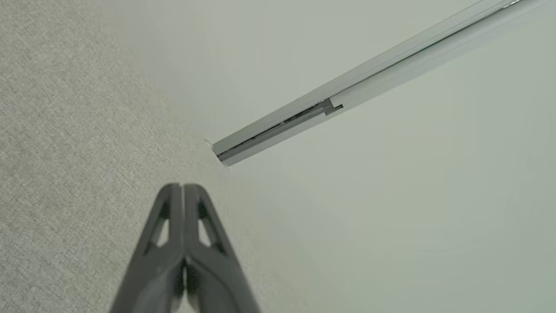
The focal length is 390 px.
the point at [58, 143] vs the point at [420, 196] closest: the point at [58, 143]
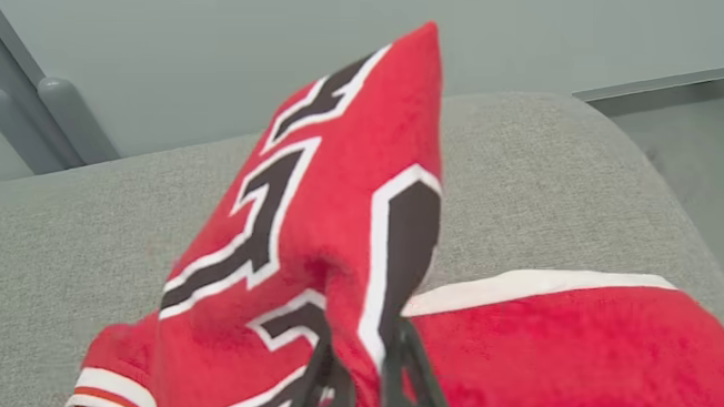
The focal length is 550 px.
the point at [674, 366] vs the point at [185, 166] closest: the point at [674, 366]
